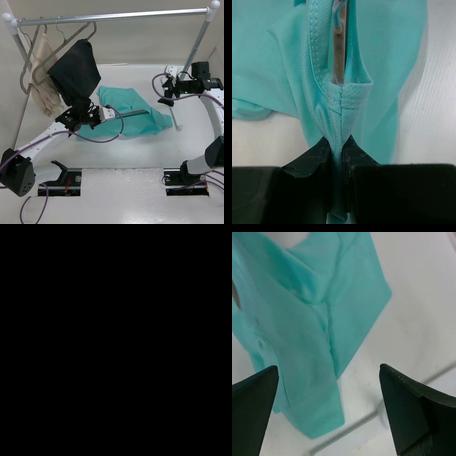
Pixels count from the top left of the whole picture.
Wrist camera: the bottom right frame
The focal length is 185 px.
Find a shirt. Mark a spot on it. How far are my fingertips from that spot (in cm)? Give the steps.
Where the fingertips would meet: at (328, 369), depth ≈ 14.9 cm
Shirt: at (301, 316), depth ≈ 37.0 cm
Forward = object depth − fingertip depth = 37.0 − 14.9 = 22.1 cm
Right of the fingertips ≈ -6.2 cm
Down from the fingertips ≈ -7.8 cm
Straight-line distance = √(forward² + right² + down²) = √(22.1² + (-6.2)² + (-7.8)²) = 24.2 cm
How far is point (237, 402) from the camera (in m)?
0.088
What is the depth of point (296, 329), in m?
0.366
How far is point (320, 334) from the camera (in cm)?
37.5
